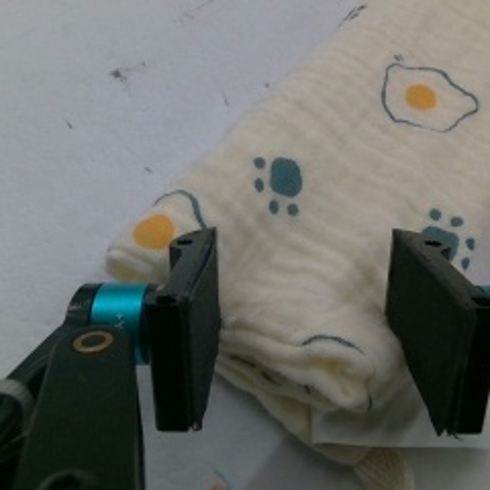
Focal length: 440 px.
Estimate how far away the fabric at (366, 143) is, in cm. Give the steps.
Physical span: about 7.2 cm
Opposite edges: (296, 72), (473, 250)
Apparent span = sqrt((473 - 296)^2 + (250 - 72)^2) = 251 px
Depth = focal length * physical span / apparent span = 440 * 7.2 / 251 = 12.6 cm
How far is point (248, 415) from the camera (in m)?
0.105
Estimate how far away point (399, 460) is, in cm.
9.3
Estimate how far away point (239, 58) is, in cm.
16.5
